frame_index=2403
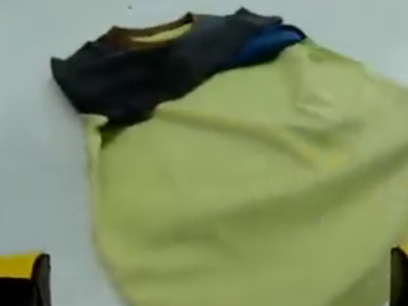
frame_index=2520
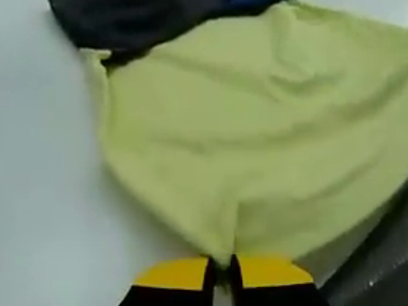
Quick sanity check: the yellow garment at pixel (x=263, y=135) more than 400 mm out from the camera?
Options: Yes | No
No
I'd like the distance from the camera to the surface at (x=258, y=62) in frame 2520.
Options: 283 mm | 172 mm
283 mm
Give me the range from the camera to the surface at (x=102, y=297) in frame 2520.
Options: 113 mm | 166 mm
166 mm
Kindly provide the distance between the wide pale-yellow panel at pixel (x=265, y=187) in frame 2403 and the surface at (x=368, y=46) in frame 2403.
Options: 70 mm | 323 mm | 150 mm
323 mm
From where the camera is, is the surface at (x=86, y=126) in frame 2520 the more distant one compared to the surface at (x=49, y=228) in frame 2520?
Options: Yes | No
Yes
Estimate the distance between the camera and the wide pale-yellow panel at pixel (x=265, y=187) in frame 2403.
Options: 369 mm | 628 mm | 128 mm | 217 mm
217 mm
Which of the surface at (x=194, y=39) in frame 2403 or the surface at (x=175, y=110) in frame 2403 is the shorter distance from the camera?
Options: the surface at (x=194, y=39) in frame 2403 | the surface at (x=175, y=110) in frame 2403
the surface at (x=175, y=110) in frame 2403
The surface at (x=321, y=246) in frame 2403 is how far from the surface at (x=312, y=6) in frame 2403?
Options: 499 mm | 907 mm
499 mm
